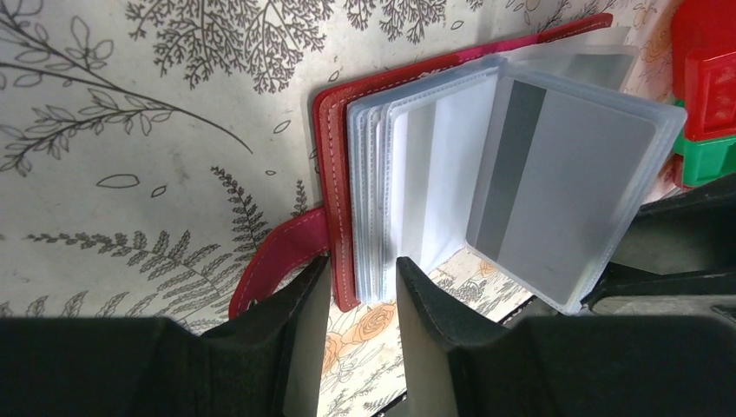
Is the point at 3,233 further away from the camera than the point at 343,129? Answer: no
Is the point at 115,284 further away from the camera than the point at 54,176? Answer: yes
is the point at 457,330 further away than 20 cm from cam Answer: no
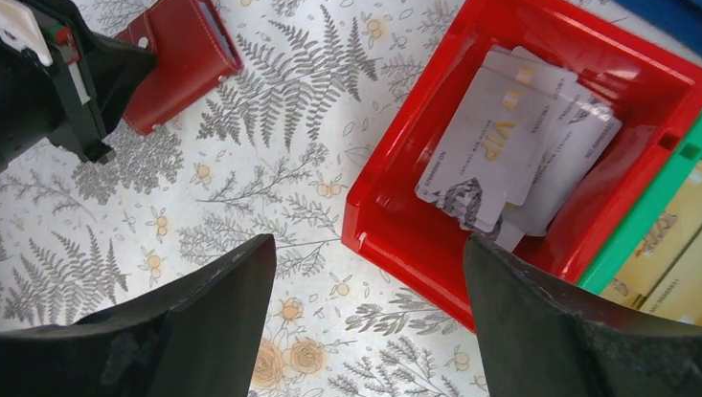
Is the point at 595,23 further away from the camera than the point at 69,295? Answer: no
Is the point at 670,237 further away from the camera than the point at 208,257? Answer: no
is the point at 30,194 further away than 30 cm from cam Answer: yes
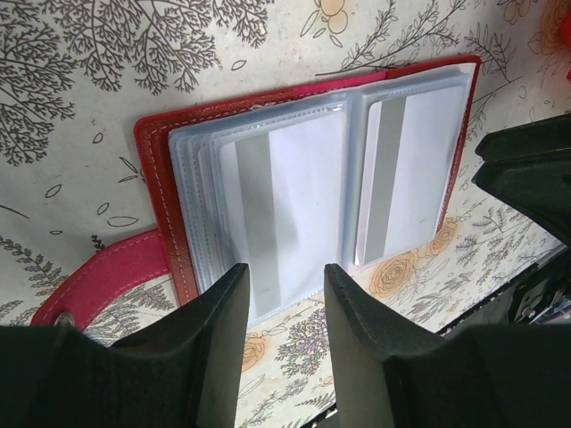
Is the point at 553,58 further away from the camera than the point at 156,40? Answer: yes
Is the point at 126,333 further away from the camera than the point at 93,153? Answer: yes
is the point at 2,136 further away than 25 cm from cam Answer: no
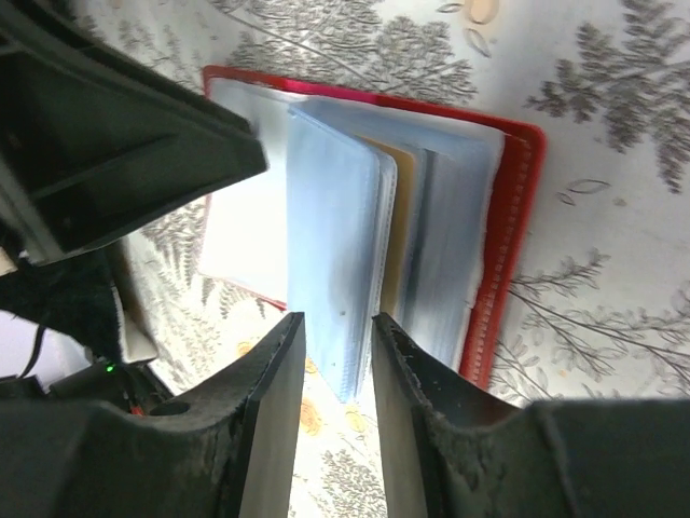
Is the point at 440,345 further away from the camera than the point at 378,326? Answer: yes
Is the point at 202,134 further away from the camera than the point at 38,110? Answer: yes
is the point at 102,174 further away than 6.6 cm from cam Answer: yes
